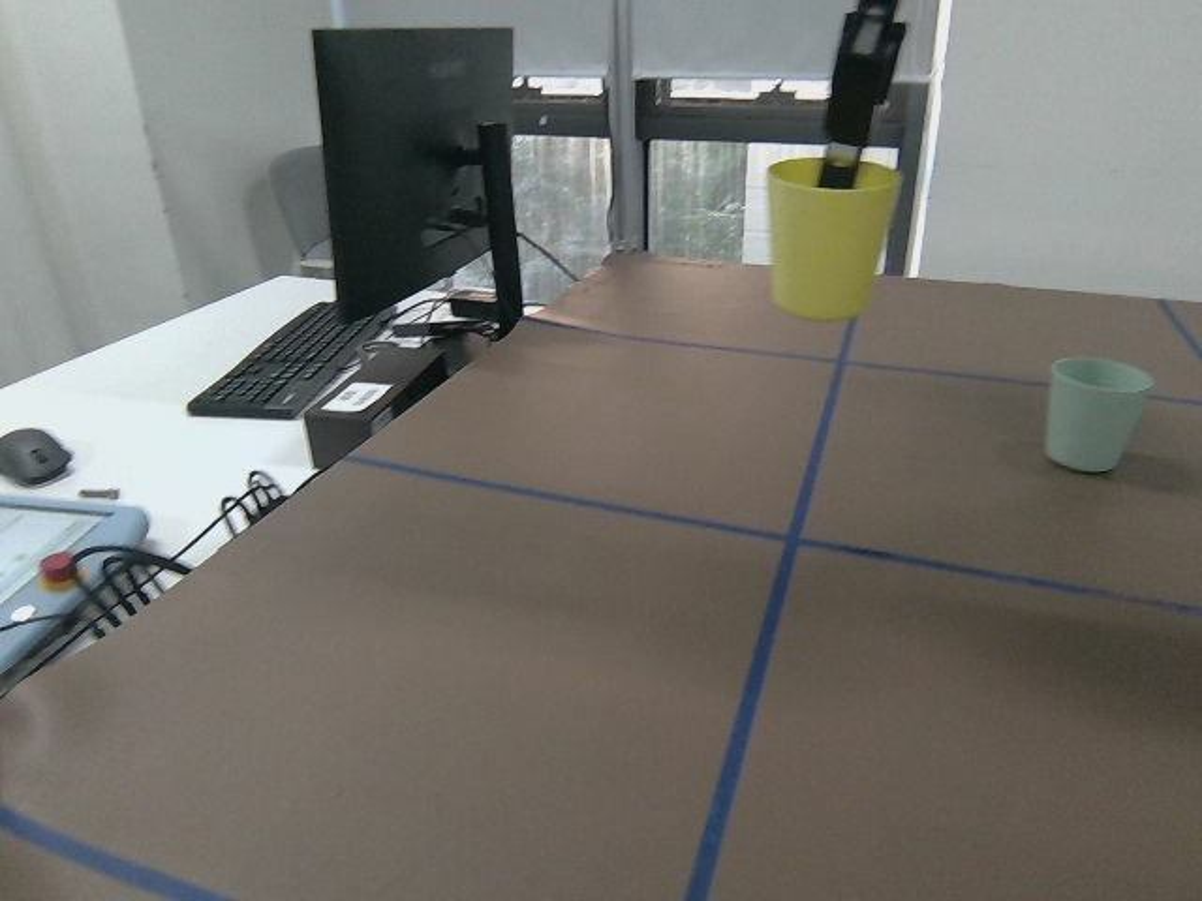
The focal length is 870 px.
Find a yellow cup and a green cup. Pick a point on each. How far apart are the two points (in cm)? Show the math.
Yellow cup: at (829, 233), depth ≈ 50.4 cm
Green cup: at (1095, 395), depth ≈ 72.3 cm
Offset across the image ≈ 29.0 cm
Depth offset = 72.3 - 50.4 = 21.9 cm
Straight-line distance = √(offset across the image² + depth offset²) = √(29.0² + 21.9²) = 36.3 cm
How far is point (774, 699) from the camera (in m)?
0.510
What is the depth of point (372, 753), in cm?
47.0
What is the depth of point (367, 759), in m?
0.468
